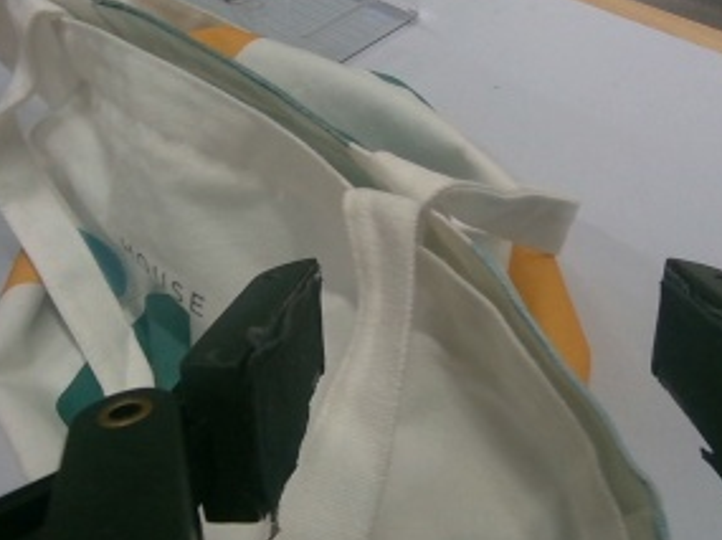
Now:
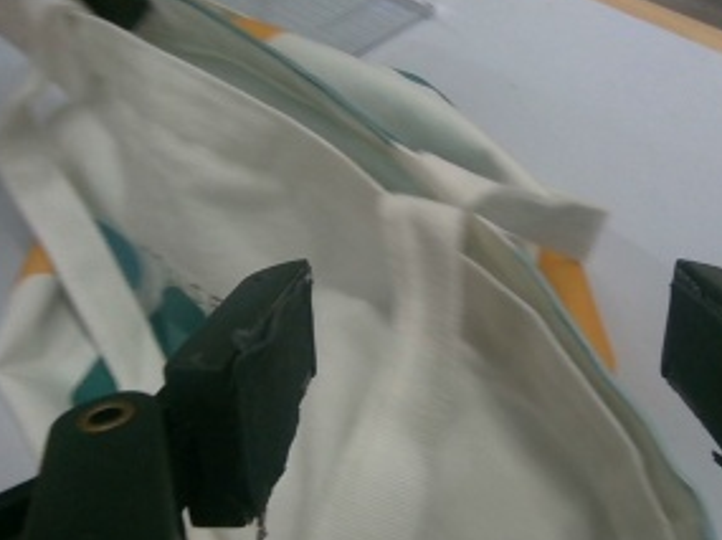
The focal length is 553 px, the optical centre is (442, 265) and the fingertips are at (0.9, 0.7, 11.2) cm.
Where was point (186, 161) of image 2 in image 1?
[169, 160]
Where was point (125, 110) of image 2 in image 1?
[110, 111]
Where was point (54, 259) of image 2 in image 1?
[39, 268]
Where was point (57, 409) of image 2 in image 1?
[42, 416]
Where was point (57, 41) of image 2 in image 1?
[43, 48]
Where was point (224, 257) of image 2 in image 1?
[205, 254]
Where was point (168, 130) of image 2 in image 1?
[152, 130]
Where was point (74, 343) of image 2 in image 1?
[61, 350]
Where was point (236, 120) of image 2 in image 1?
[217, 119]
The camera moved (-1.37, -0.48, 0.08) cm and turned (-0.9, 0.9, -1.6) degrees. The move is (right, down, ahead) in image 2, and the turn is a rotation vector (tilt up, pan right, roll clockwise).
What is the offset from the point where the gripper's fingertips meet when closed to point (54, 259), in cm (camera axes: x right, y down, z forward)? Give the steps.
In image 1: (39, 268)
Lens distortion: small
With the camera's turn undone = (39, 268) rotated by (0.9, -0.9, 1.6) degrees = (26, 248)
Parallax in x = 26 - 54 = -28 px
Pixels from centre = 26 - 442 = -416 px
Depth = (focal length × move right - pixels from centre × move ahead) / parallax = (553 × (-1.37) - (-416) × 0.08) / (-28) = (-757.61 - (-33.28)) / (-28) = -724.33 / (-28) = 25.9 cm
Right of the camera ≈ -18.4 cm
Down from the camera ≈ -0.3 cm
Offset = (right, down, depth) - fingertips = (-18.4, -0.3, 25.9) - (0.9, 0.7, 11.2) = (-19.3, -1.0, 14.7) cm
Would the fingertips close on that exact spot? no
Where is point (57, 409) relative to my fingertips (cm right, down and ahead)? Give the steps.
In image 1: (42, 416)
Lens distortion: small
With the camera's turn undone = (42, 416) rotated by (0.9, -0.9, 1.6) degrees = (26, 397)
Parallax in x = 26 - 57 = -31 px
Pixels from centre = 26 - 442 = -416 px
Depth = (focal length × move right - pixels from centre × move ahead) / parallax = (553 × (-1.37) - (-416) × 0.08) / (-31) = (-757.61 - (-33.28)) / (-31) = -724.33 / (-31) = 23.4 cm
Right of the camera ≈ -16.5 cm
Down from the camera ≈ 6.2 cm
Offset = (right, down, depth) - fingertips = (-16.5, 6.2, 23.4) - (0.9, 0.7, 11.2) = (-17.4, 5.5, 12.2) cm
Would the fingertips close on that exact spot? no
